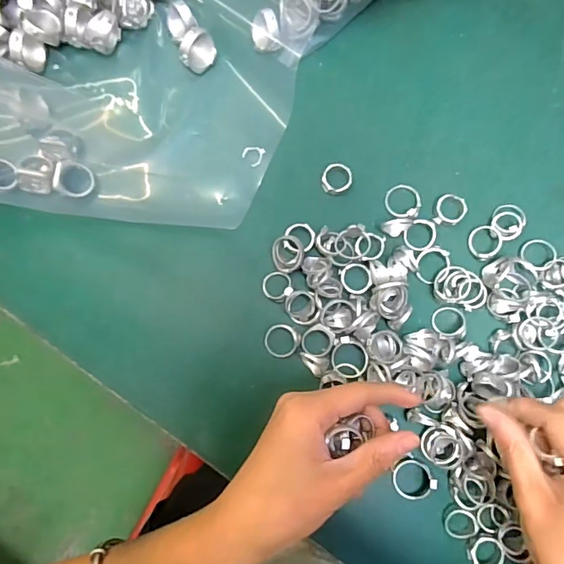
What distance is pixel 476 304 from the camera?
13.22 inches

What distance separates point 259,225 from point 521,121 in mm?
220

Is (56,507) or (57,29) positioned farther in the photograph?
(56,507)

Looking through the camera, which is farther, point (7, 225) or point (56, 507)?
point (56, 507)

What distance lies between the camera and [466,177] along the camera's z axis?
1.166 feet

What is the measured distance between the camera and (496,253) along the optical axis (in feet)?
1.121

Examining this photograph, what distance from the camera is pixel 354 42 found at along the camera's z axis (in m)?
0.360

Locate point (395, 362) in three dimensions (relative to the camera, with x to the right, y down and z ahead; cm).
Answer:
(7.5, 5.3, 31.2)

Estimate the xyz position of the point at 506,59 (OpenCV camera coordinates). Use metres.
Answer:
(0.176, -0.175, 0.371)

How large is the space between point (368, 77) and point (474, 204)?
124 millimetres

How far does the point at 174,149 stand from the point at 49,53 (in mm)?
114

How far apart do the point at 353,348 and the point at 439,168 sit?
0.150 m

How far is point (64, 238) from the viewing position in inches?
13.37

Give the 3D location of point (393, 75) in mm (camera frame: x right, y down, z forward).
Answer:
(85, -157, 360)

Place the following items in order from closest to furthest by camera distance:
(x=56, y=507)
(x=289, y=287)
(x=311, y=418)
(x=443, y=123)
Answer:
(x=311, y=418) → (x=289, y=287) → (x=443, y=123) → (x=56, y=507)

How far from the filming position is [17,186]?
33.2 centimetres

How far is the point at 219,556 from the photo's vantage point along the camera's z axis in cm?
24.1

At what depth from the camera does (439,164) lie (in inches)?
14.00

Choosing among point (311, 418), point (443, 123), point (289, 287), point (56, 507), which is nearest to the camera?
point (311, 418)

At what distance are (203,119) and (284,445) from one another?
23.8 centimetres

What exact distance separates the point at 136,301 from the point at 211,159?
115mm

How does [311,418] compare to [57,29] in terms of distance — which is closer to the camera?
[311,418]

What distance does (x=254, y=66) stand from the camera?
35.7 cm
